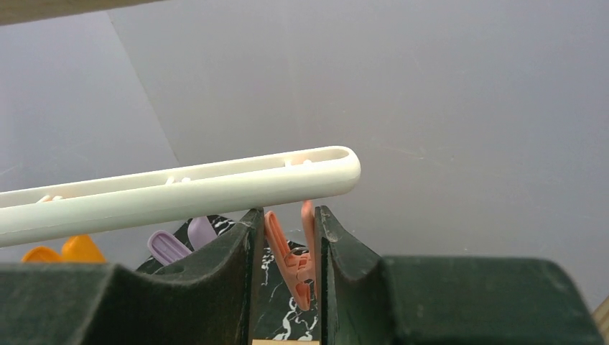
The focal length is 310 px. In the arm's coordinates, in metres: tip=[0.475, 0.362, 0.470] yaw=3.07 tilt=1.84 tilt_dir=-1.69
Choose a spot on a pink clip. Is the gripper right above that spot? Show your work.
Pink clip: at (296, 265)
Spot straight below the gripper: (288, 212)
Gap right in the image ≈ -0.001 m
Gap up in the image ≈ -0.011 m
Image right, in the arm's axes = (cos(yaw), sin(yaw)) = (cos(3.07), sin(3.07)) = (-0.997, 0.072)
Image up, in the arm's axes = (-sin(yaw), cos(yaw)) = (-0.072, -0.997)
Move = gap right × image right + gap up × image up = -0.001 × (-0.997, 0.072) + (-0.011) × (-0.072, -0.997) = (0.002, 0.011) m
Goal = tip + move = (0.475, 0.362) + (0.002, 0.011) = (0.477, 0.373) m
Length of the move = √(0.002² + 0.011²) = 0.011 m
Lined up (within 0.02 m)? 0.011 < 0.02, so yes
